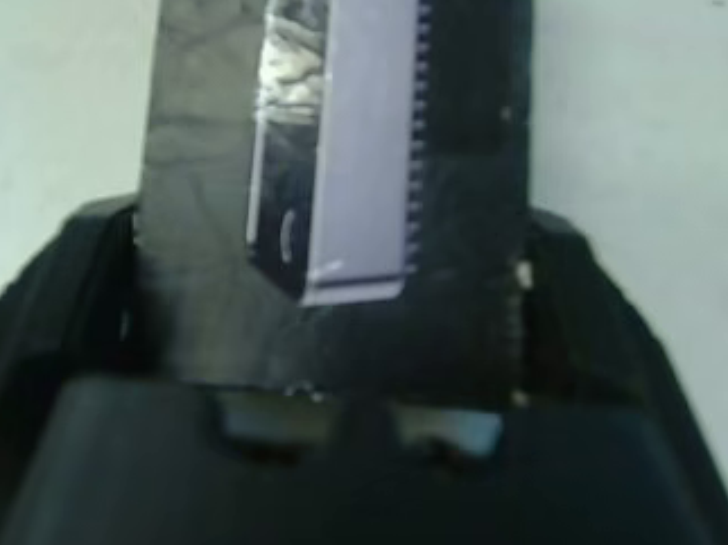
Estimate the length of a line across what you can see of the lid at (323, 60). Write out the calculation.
Physical size ≈ 5.8 cm
Edge pixels: (156, 54), (531, 68)
Size in pixels = √((531 − 156)² + (68 − 54)²) = 375 px
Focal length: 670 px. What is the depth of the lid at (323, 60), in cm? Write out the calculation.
Distance = focal length × physical size ÷ size in pixels = 670 × 5.8 ÷ 375 = 10.4 cm
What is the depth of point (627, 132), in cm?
14.5
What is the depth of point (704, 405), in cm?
13.0
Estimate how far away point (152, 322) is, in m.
0.10
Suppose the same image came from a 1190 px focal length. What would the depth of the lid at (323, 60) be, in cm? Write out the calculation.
Distance = focal length × physical size ÷ size in pixels = 1190 × 5.8 ÷ 375 = 18.4 cm
